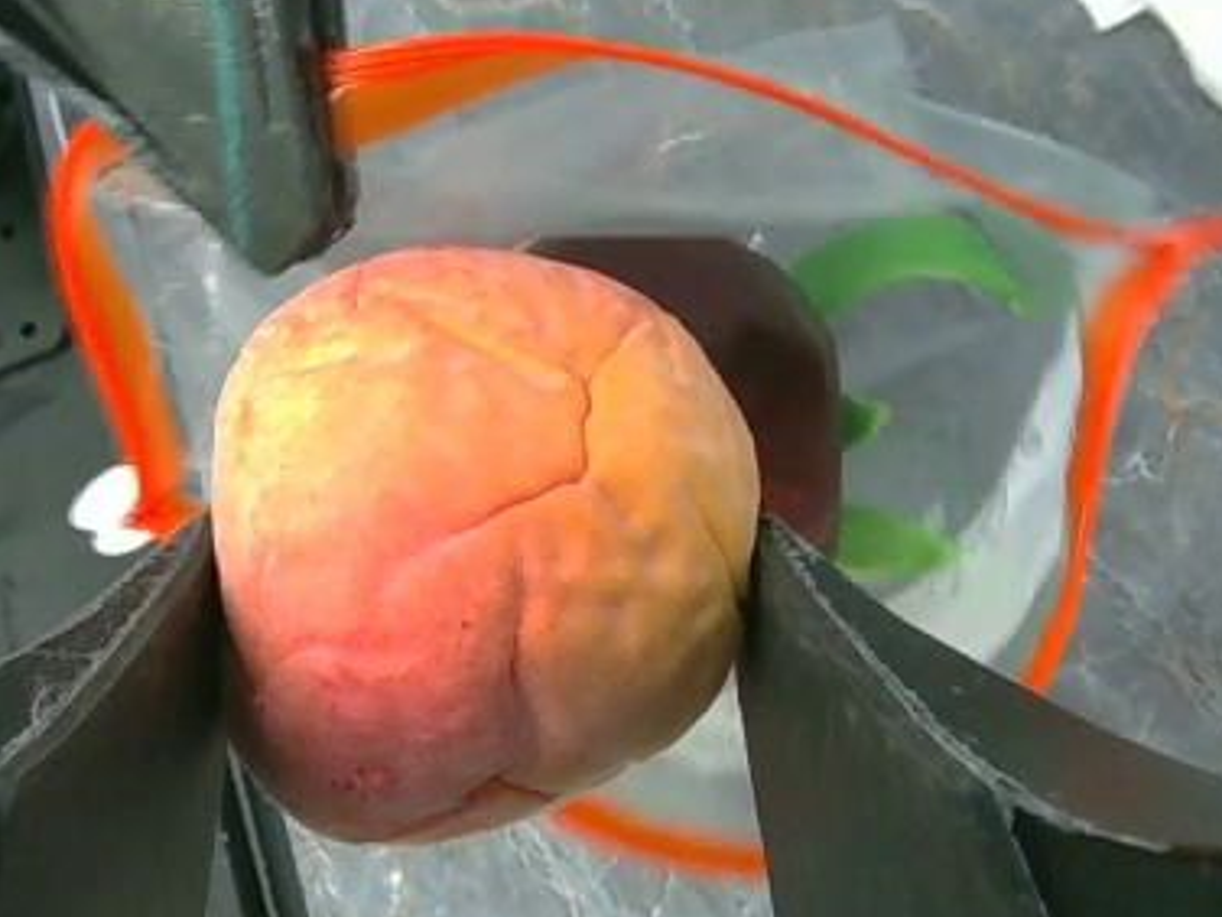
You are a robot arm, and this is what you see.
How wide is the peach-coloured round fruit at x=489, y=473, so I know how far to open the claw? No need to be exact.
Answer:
6 cm
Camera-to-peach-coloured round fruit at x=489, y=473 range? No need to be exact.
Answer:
12 cm
